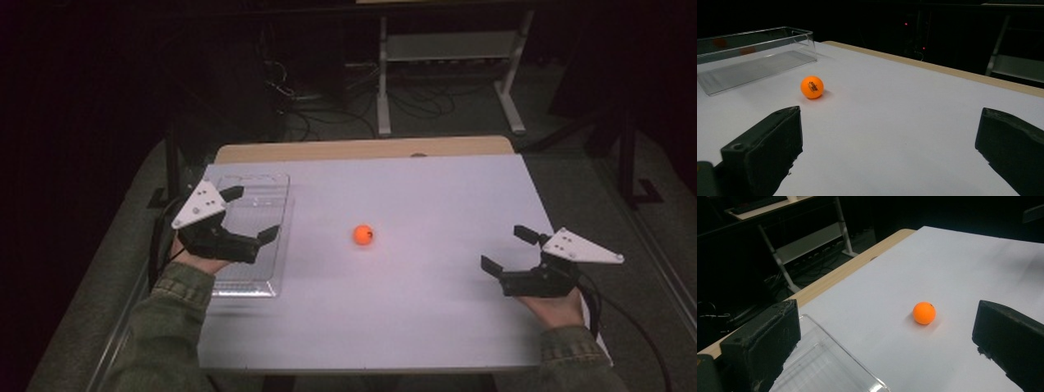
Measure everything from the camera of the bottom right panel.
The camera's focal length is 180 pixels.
| the ball @ 924,314 physical width (cm) | 4.2 |
| the ball @ 924,314 depth estimate (cm) | 31.0 |
